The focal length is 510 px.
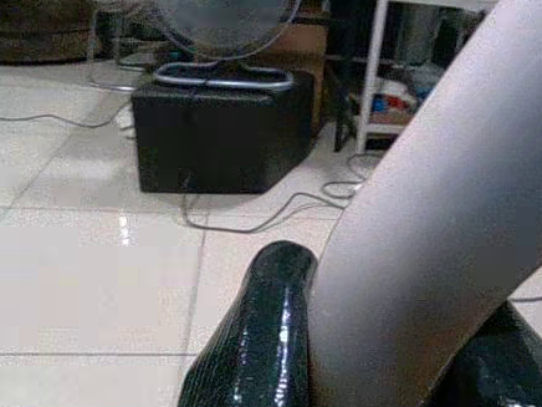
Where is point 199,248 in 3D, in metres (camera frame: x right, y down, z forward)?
(-0.168, 0.108, 1.223)

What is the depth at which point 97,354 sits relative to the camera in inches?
36.69

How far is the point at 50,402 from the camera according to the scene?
0.846 m

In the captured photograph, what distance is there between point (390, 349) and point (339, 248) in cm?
1.5

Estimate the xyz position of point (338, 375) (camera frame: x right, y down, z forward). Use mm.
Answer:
(9, 23, 65)

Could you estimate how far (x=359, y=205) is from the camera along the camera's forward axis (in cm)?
6.7

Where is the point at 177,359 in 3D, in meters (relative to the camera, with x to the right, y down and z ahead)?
(-0.169, 0.284, 0.926)

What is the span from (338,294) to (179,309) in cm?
100.9

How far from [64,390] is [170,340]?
0.193 meters

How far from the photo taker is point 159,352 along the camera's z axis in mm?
937

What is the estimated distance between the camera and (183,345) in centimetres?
95.2

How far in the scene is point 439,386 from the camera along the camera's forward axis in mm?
62

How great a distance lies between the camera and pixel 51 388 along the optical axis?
86.9cm

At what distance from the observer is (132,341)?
958 mm

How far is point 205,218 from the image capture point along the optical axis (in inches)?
52.89

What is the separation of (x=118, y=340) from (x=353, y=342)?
0.974 metres
